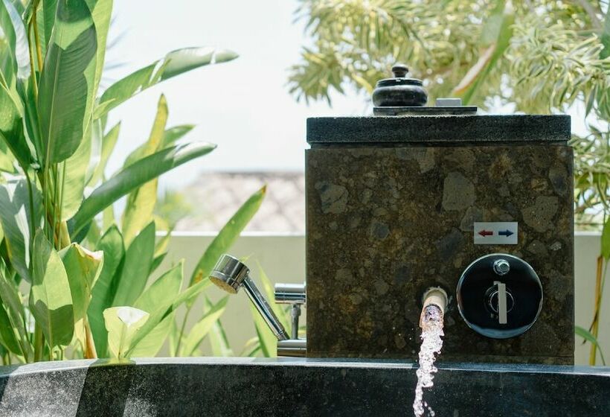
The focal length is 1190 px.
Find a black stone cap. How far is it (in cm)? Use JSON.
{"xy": [439, 130], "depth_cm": 242.6}
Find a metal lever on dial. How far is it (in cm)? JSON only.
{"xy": [501, 302], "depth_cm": 236.4}
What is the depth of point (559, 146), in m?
2.417
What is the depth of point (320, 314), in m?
2.492
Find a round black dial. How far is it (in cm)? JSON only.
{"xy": [499, 295], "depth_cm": 236.8}
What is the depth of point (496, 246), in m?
2.440
